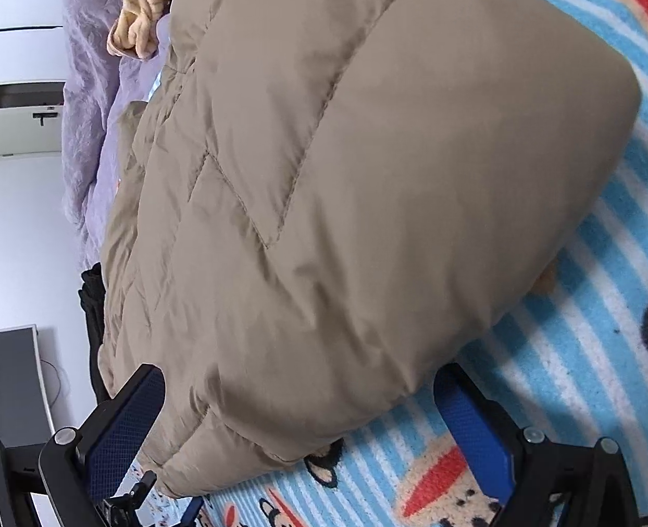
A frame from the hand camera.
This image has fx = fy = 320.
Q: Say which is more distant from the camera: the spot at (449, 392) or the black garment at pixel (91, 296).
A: My answer is the black garment at pixel (91, 296).
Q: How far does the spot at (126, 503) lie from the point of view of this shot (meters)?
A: Around 0.231 m.
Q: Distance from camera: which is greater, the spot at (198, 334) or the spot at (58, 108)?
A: The spot at (58, 108) is further.
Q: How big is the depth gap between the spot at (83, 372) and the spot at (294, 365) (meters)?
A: Depth difference is 1.288 m.
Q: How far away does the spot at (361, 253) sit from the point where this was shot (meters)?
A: That's 0.066 m.
